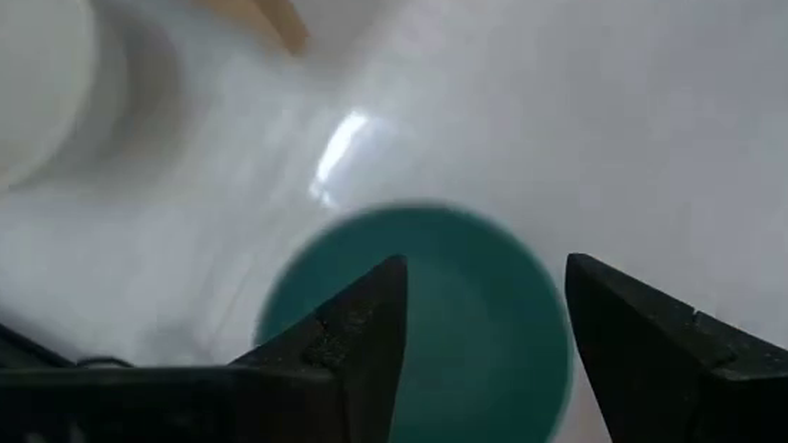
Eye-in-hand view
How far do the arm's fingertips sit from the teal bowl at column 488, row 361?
18.0 centimeters away.
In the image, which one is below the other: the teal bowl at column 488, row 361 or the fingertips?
The teal bowl at column 488, row 361 appears below the fingertips in the image.
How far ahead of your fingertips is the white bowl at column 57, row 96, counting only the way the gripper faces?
19.6 centimeters from the fingertips.
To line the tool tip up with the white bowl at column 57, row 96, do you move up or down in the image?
Go up.
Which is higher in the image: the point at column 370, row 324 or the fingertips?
In the image, the fingertips appear higher than the point at column 370, row 324.
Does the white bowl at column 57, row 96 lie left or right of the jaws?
Confirmed: left.
